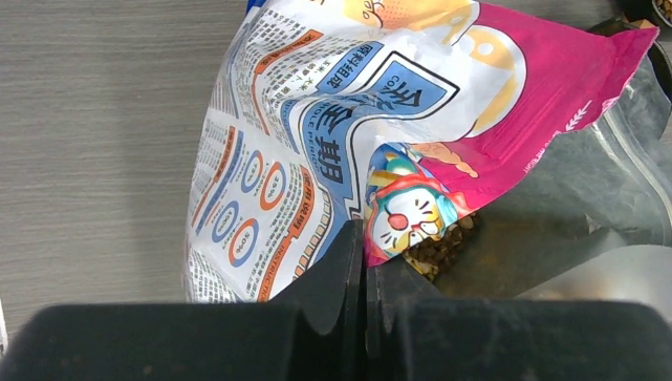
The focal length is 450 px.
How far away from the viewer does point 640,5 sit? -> 39.8 centimetres.
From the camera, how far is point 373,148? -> 14.1 centimetres.
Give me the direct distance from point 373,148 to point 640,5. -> 41.0 centimetres.
